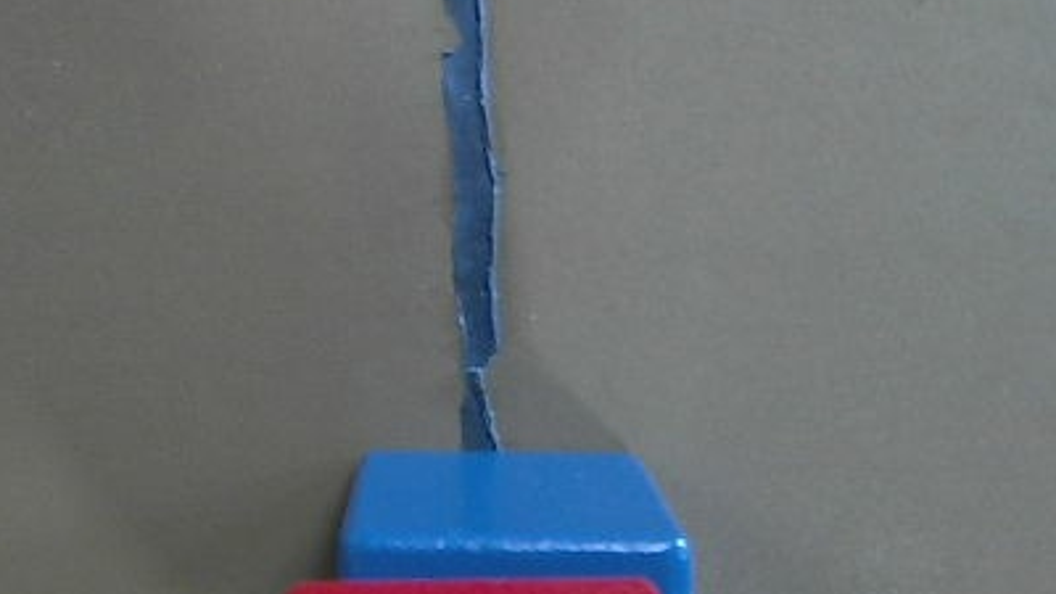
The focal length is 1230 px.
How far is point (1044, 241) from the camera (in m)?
0.219
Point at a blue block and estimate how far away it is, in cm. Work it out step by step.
Pixel: (394, 537)
Edges: (351, 493), (689, 550)
Span in pixels = sqrt((689 - 351)^2 + (550 - 493)^2) = 343 px
True span ≈ 5.3 cm
Distance from the camera = focal length * true span / span in pixels = 1230 * 5.3 / 343 = 19.0 cm
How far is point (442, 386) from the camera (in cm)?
22.3
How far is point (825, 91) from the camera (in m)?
0.219
